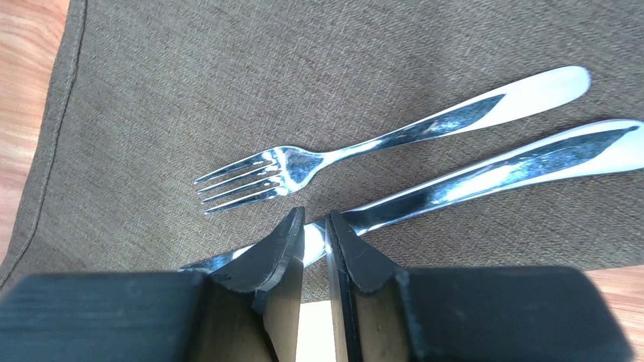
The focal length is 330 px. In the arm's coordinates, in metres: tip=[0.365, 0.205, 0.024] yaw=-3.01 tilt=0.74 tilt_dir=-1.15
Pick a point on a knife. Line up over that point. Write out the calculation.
Knife: at (469, 181)
Going straight down, the gripper lands at: (319, 213)
Offset right in the picture ~ 0.064 m
Offset up in the picture ~ 0.019 m
Picture right, in the arm's axes = (cos(yaw), sin(yaw)) = (cos(-3.01), sin(-3.01)) = (-0.991, -0.131)
Picture up, in the arm's axes = (-sin(yaw), cos(yaw)) = (0.131, -0.991)
Move = offset right * picture right + offset up * picture up = 0.064 * (-0.991, -0.131) + 0.019 * (0.131, -0.991) = (-0.061, -0.027) m
New position = tip + move = (0.365, 0.205) + (-0.061, -0.027) = (0.304, 0.178) m
Length of the move = sqrt((-0.061)**2 + (-0.027)**2) = 0.067 m
Lined up already (within 0.02 m)? 0.067 >= 0.02, so no
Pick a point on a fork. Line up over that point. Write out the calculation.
Fork: at (302, 162)
Going straight down, the gripper lands at: (319, 213)
Offset right in the picture ~ -0.008 m
Offset up in the picture ~ 0.024 m
Picture right, in the arm's axes = (cos(yaw), sin(yaw)) = (cos(-3.01), sin(-3.01)) = (-0.991, -0.131)
Picture up, in the arm's axes = (-sin(yaw), cos(yaw)) = (0.131, -0.991)
Move = offset right * picture right + offset up * picture up = -0.008 * (-0.991, -0.131) + 0.024 * (0.131, -0.991) = (0.011, -0.023) m
New position = tip + move = (0.365, 0.205) + (0.011, -0.023) = (0.376, 0.182) m
Length of the move = sqrt(0.011**2 + (-0.023)**2) = 0.025 m
Lined up already (within 0.02 m)? 0.025 >= 0.02, so no
